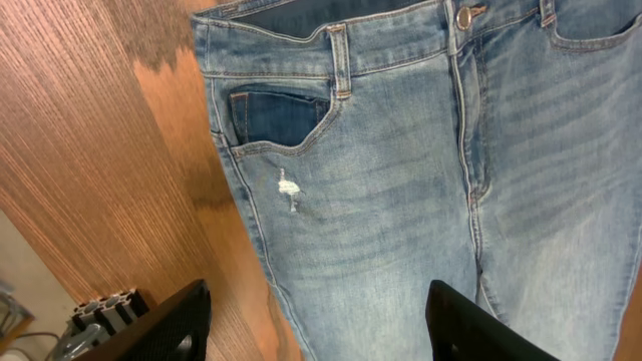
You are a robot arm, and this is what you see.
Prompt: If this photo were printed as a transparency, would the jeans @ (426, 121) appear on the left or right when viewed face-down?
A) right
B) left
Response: B

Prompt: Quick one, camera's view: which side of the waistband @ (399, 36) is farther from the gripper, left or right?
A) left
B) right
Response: B

